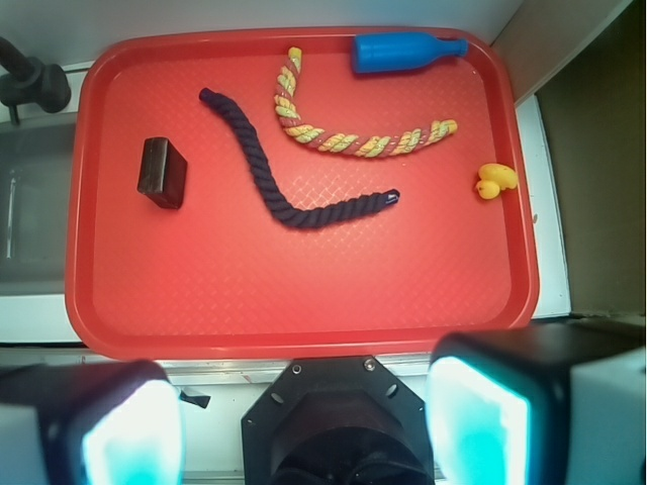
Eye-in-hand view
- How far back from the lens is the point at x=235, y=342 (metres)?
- Along the camera's viewing axis, the point at x=235, y=342 is 0.289 m out.
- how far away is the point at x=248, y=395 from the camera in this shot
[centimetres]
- The distance between the lens and the point at x=248, y=395 is 29.3 cm.
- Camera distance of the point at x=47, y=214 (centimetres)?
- In camera coordinates, the point at x=47, y=214 has a depth of 31.0 cm.
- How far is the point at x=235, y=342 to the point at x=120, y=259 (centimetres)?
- distance from the point at x=235, y=342 to the point at x=120, y=259 is roughly 13.2 cm
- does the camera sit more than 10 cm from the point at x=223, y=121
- yes
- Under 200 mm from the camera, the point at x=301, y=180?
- no
